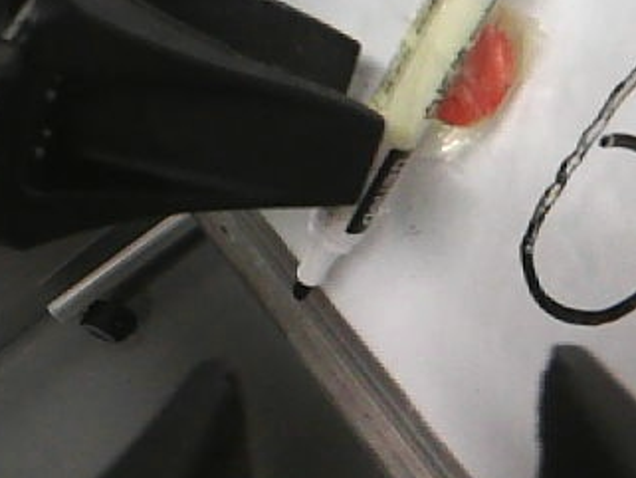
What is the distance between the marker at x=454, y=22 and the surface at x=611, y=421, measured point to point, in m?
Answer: 0.143 m
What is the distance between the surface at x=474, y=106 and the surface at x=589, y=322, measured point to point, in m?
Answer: 0.058 m
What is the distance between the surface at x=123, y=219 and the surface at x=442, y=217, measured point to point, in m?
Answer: 0.087 m
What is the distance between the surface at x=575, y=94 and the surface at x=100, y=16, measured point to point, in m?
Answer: 0.108 m
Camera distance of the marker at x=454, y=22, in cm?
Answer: 21.8 cm
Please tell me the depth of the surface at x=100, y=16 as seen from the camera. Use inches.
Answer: 6.8 in
